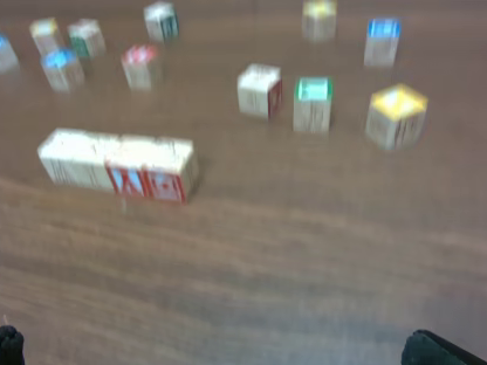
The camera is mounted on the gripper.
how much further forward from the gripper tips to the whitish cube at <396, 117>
202 millimetres
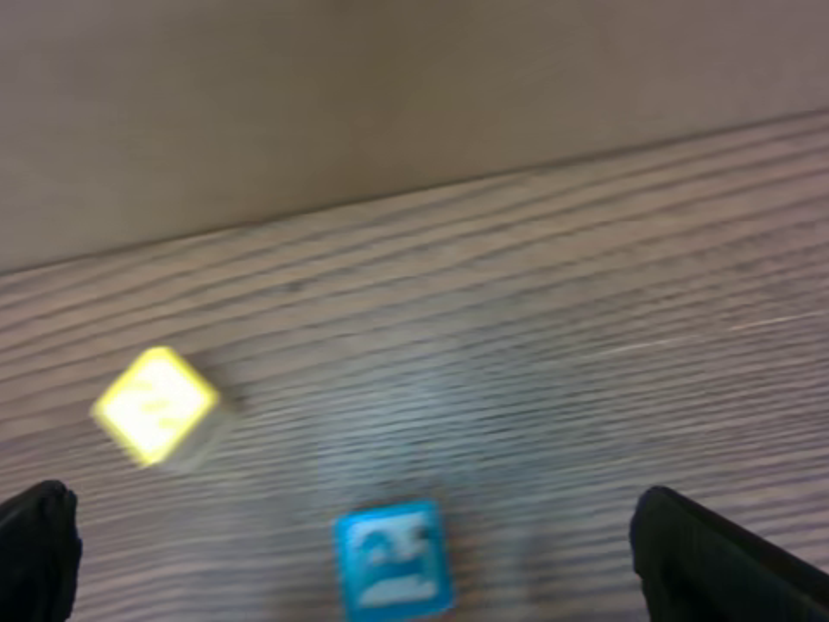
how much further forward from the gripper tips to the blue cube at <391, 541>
47 millimetres
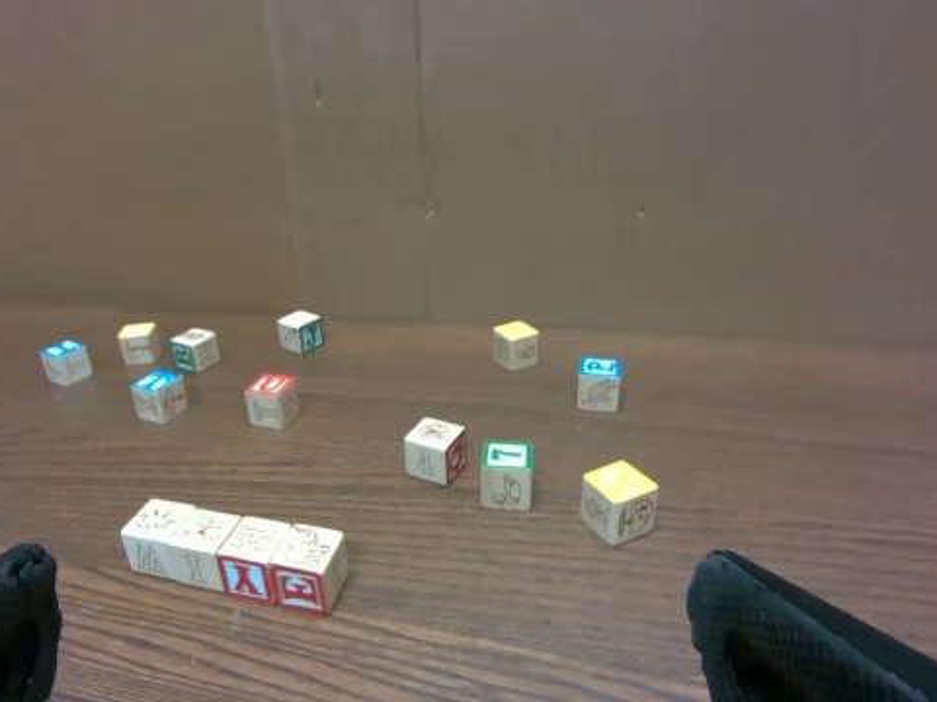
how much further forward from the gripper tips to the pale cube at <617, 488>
213 millimetres
